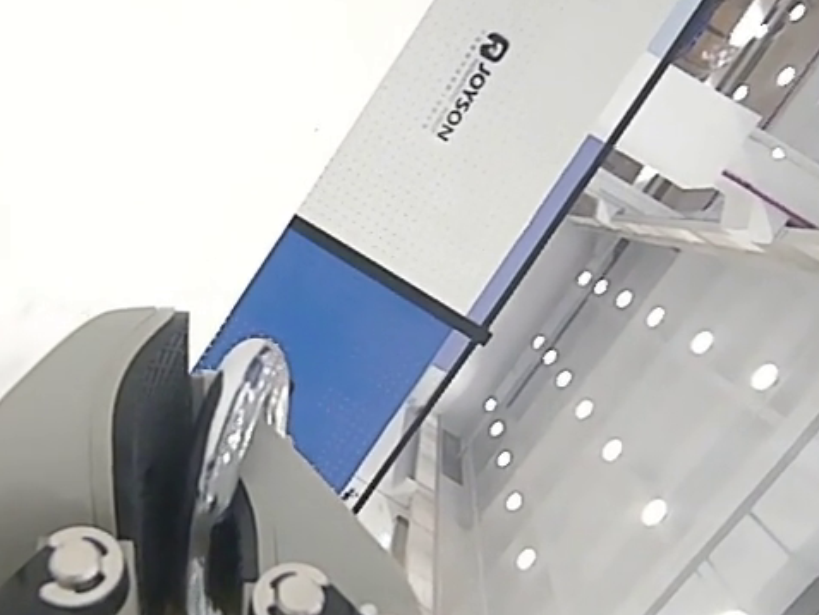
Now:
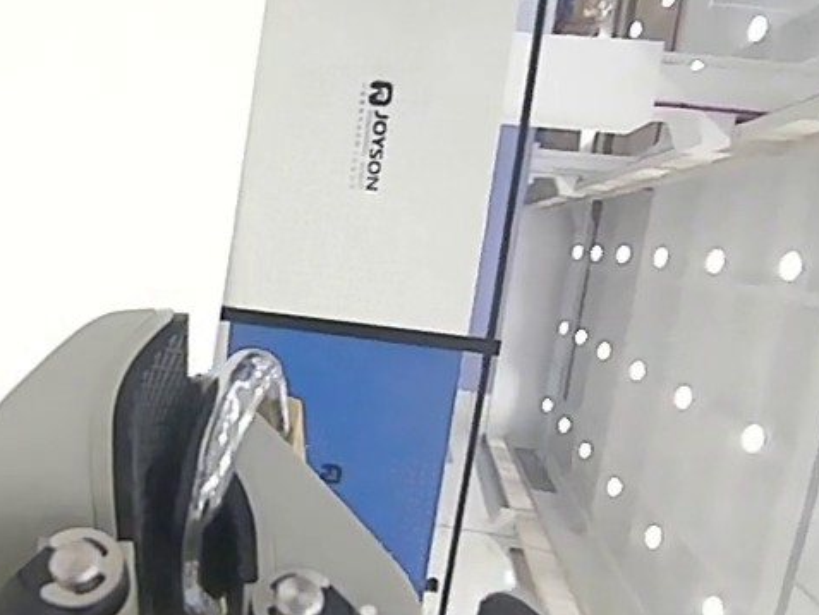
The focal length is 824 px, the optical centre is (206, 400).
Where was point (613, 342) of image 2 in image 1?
[576, 374]
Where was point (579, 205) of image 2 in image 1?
[607, 235]
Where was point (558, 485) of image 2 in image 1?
[466, 479]
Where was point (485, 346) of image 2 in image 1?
[475, 333]
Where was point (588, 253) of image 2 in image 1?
[593, 283]
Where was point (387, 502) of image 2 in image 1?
[318, 434]
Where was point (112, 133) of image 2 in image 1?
[329, 0]
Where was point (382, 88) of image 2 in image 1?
[497, 43]
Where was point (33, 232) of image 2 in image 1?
[230, 77]
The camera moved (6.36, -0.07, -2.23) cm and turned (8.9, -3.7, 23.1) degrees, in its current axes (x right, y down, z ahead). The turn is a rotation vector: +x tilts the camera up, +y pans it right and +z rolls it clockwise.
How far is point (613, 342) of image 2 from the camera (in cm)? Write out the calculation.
Same point in image 1: (576, 374)
Lens distortion: small
With the camera's turn undone = (576, 374) rotated by (-8.9, 3.7, -23.1) degrees = (622, 342)
Disparity in x = 622 - 613 = 9 px, too small to triangulate
Depth by eye: about 788.9 cm
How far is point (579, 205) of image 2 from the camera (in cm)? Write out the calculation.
Same point in image 1: (607, 235)
Lens distortion: small
With the camera's turn undone = (607, 235) rotated by (-8.9, 3.7, -23.1) degrees = (586, 206)
Disparity in x = 586 - 579 = 7 px, too small to triangulate
Depth by eye: about 788.8 cm
